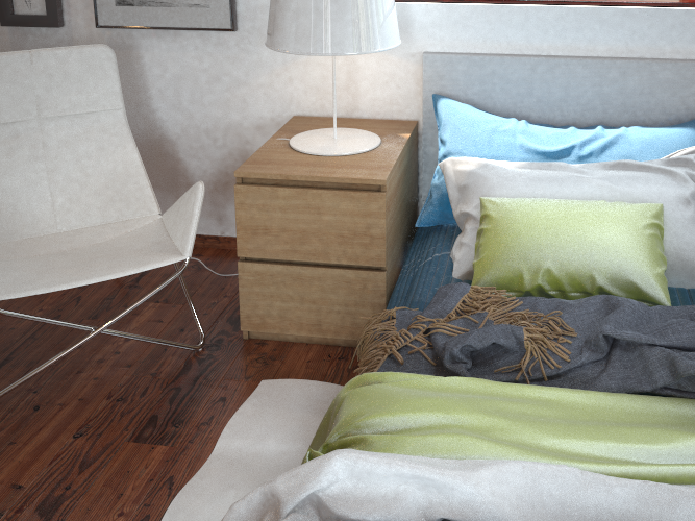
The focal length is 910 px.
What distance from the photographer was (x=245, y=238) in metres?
2.60

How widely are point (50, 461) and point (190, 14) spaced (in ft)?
4.85

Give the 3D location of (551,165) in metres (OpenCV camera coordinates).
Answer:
(0.56, -0.26, 2.49)

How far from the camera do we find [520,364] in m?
1.88

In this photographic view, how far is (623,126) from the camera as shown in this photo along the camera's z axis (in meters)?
2.71

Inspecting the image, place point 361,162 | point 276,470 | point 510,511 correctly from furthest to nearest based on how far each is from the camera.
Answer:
point 361,162 → point 276,470 → point 510,511

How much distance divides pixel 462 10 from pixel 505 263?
1002 millimetres

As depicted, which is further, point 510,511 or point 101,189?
point 101,189

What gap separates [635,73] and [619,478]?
5.28ft

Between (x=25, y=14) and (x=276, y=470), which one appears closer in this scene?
(x=276, y=470)

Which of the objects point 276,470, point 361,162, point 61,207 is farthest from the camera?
point 61,207

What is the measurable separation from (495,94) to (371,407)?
147 centimetres

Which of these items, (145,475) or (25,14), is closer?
(145,475)

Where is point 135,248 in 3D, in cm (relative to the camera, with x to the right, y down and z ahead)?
(-59, -4, 260)

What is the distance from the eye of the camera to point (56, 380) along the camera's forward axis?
257cm

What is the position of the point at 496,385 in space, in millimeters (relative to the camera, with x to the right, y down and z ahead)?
(281, 229, 1770)

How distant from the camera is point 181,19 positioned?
301cm

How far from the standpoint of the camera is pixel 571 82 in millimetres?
2806

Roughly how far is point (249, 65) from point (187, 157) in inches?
16.6

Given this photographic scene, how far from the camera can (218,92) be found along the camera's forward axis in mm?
3120

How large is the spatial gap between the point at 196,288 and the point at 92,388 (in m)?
0.61

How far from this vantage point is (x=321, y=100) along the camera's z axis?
3052mm

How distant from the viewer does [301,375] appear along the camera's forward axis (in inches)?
101
